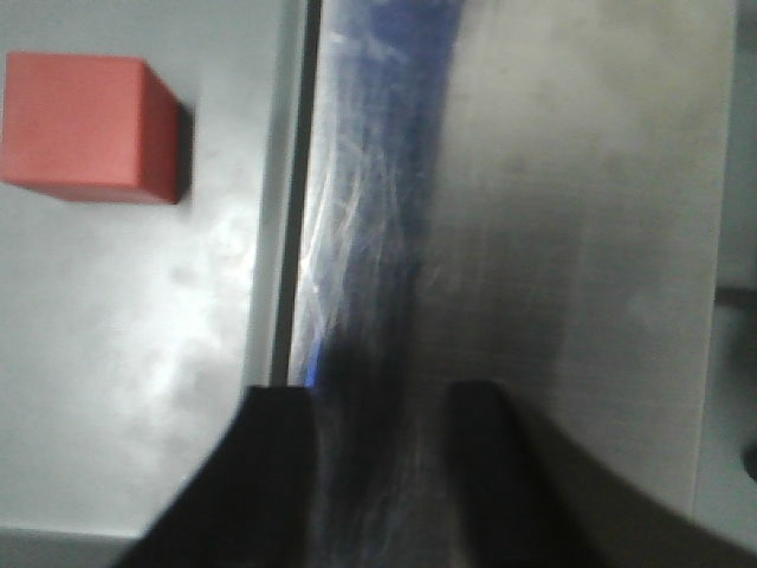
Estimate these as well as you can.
> With respect to the gripper, is the red block near (89, 129) located on the left or on the right? Reply in plain English.
To line up with the red block near (89, 129), the gripper must shift left.
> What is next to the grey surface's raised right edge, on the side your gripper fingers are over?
A scratched, shiny metallic panel
> Quick check: fingertips to the red block near (89, 129), along the approach axis, how far? Reply in plain English.
The red block near (89, 129) lies ahead of the gripper tips, along the gripper axis, by 4.5 cm.
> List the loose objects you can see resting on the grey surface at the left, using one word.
Block
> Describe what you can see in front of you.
A red block sits on a smooth grey surface with a raised edge at the left. Beside that surface is a scratched, shiny metallic panel with a dark bluish reflection running along it. Two dark, blurry gripper fingers reach in from the bottom of the view.
